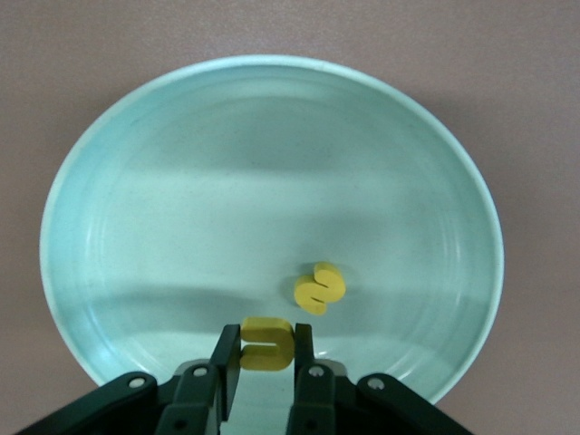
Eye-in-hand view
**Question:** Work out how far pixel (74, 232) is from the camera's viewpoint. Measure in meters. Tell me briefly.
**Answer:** Pixel (74, 232) is at a depth of 0.152 meters.

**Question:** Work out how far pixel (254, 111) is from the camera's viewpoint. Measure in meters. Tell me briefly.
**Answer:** Pixel (254, 111) is at a depth of 0.143 meters.

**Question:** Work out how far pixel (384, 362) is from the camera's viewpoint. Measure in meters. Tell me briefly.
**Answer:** Pixel (384, 362) is at a depth of 0.185 meters.

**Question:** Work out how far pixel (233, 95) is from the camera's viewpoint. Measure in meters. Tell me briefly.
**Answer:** Pixel (233, 95) is at a depth of 0.137 meters.

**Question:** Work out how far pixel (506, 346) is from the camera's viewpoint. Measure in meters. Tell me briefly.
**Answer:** Pixel (506, 346) is at a depth of 0.189 meters.

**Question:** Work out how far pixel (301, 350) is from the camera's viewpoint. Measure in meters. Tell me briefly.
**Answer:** Pixel (301, 350) is at a depth of 0.133 meters.

